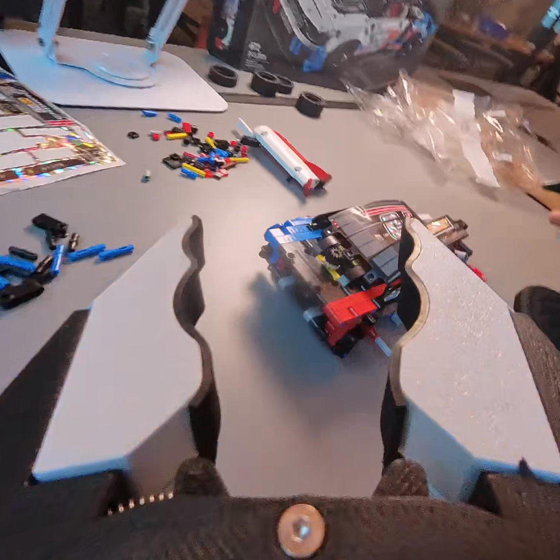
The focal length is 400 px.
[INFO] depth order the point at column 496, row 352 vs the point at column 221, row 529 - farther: The point at column 496, row 352.
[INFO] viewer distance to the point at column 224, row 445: 226 mm.
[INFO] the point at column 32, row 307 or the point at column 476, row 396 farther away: The point at column 32, row 307.
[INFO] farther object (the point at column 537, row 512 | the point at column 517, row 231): The point at column 517, row 231.
